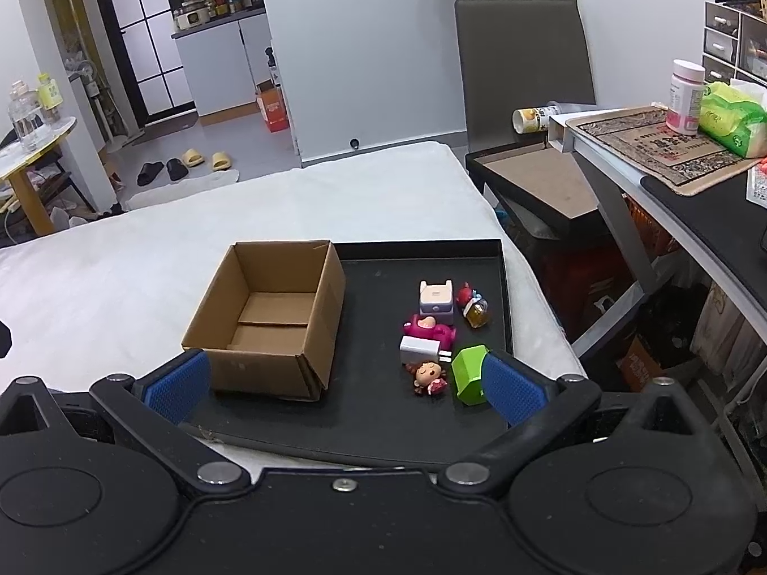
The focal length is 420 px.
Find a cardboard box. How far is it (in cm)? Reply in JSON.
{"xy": [264, 322], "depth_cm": 59.4}
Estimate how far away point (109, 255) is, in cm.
87.5
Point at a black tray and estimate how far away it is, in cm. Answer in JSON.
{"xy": [371, 419], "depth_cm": 46.1}
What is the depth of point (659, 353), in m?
0.646
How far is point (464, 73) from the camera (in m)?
0.966
